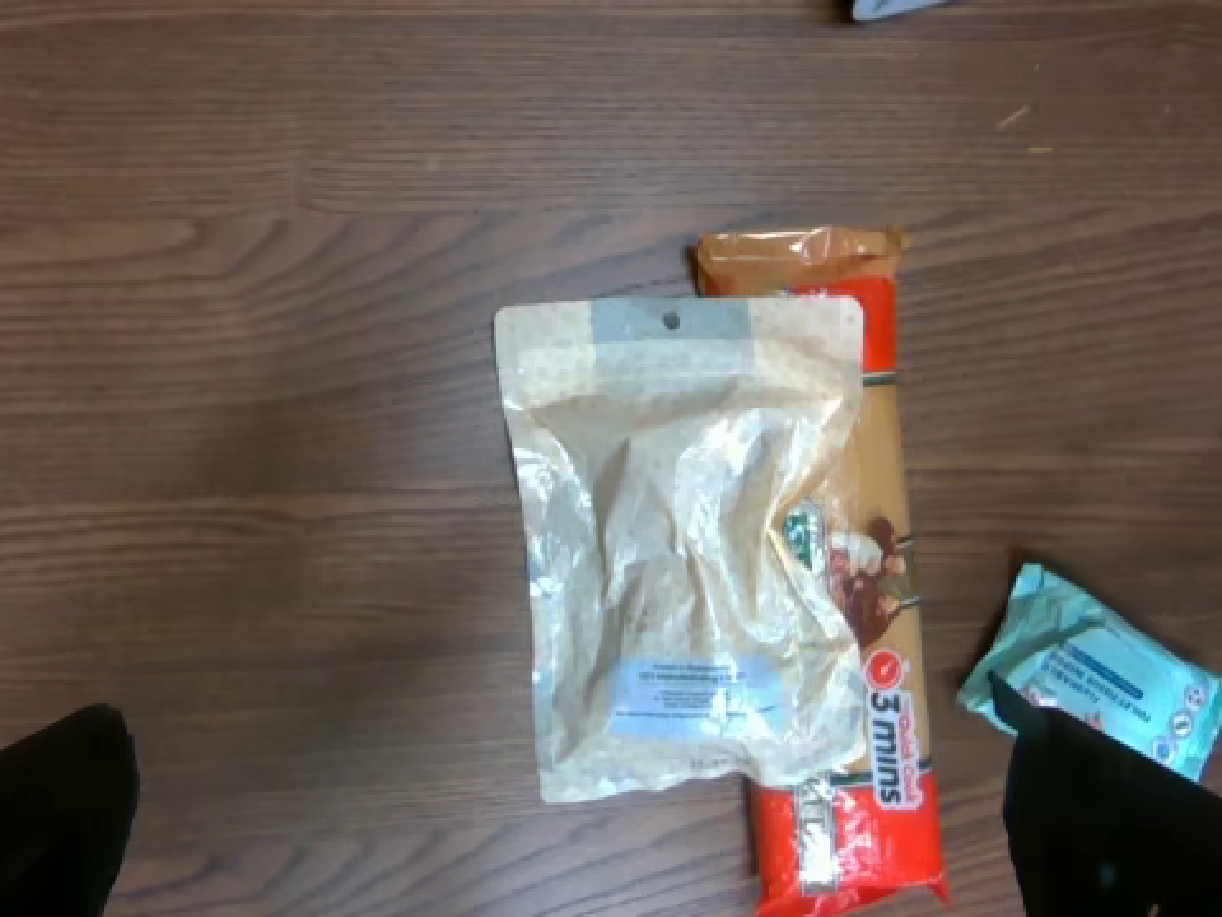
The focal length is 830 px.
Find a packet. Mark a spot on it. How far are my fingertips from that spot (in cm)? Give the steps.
Where the fingertips would meet: at (551, 754), depth ≈ 9.5 cm
Packet: at (1073, 658), depth ≈ 39.6 cm
Ahead = object depth - fingertip depth = 39.6 - 9.5 = 30.1 cm
Right of the fingertips ≈ 24.9 cm
Down from the fingertips ≈ 6.1 cm
Total distance = √(ahead² + right² + down²) = √(30.1² + 24.9² + 6.1²) = 39.5 cm
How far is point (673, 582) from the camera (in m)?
0.359
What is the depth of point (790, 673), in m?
0.356
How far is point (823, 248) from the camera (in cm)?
37.3
